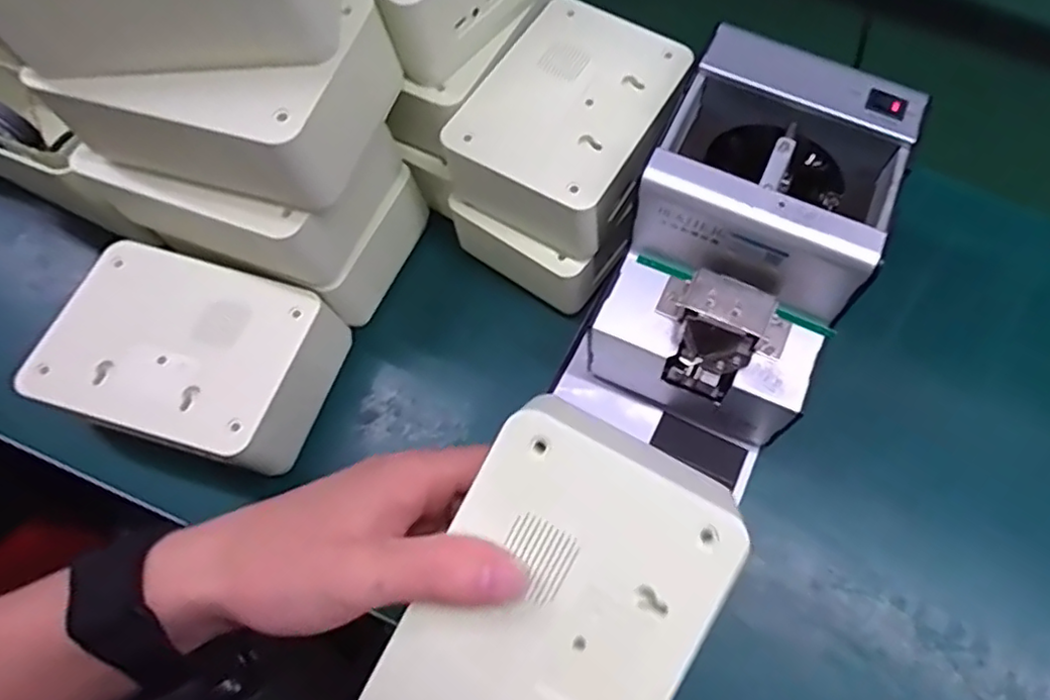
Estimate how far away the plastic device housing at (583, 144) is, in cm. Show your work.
Edge pixels: (612, 14), (504, 223)
Real size: about 14.7 cm
Apparent size = sqrt((612 - 504)^2 + (223 - 14)^2) = 235 px
Focal length: about 640 px
Depth = focal length * real size / apparent size = 640 * 14.7 / 235 = 40.0 cm
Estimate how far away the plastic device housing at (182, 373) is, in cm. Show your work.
Edge pixels: (58, 313), (327, 394)
Real size: about 17.3 cm
Apparent size = sqrt((327 - 58)^2 + (394 - 313)^2) = 281 px
Depth = focal length * real size / apparent size = 640 * 17.3 / 281 = 39.4 cm
